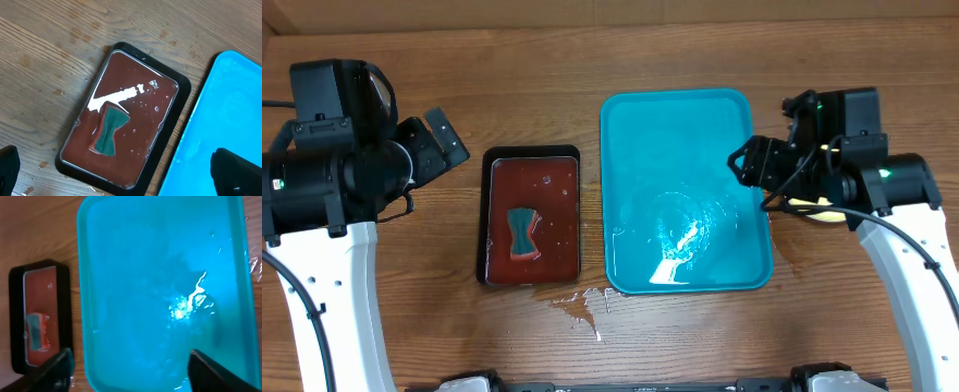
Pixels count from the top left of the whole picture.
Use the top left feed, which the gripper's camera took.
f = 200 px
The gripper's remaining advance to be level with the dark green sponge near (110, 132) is twenty-five centimetres.
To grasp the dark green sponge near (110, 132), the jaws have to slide left.
